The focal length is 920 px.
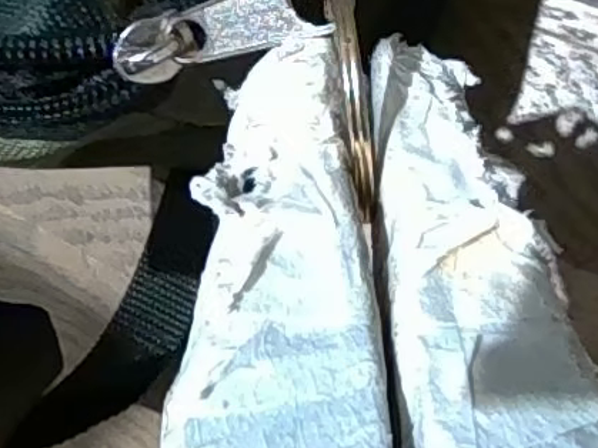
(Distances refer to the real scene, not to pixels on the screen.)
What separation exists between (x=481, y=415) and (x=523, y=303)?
1.2 centimetres

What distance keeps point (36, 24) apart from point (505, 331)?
3.94 inches

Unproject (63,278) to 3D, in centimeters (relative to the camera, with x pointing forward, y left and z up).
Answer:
(34.2, 8.7, -2.0)

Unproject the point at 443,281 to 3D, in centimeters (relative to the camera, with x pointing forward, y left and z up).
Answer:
(8.7, -1.3, -0.5)

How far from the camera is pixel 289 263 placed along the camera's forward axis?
88 mm

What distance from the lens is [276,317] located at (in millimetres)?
84

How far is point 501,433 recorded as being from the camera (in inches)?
3.07

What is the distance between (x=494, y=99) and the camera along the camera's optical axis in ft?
0.94

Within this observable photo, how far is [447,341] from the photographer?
83 mm

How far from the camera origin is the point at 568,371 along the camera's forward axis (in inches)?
3.21

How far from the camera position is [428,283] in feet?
0.29

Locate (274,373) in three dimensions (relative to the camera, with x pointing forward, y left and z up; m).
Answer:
(0.081, 0.002, -0.013)

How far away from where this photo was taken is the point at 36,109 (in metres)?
0.16

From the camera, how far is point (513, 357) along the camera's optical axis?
0.269 feet
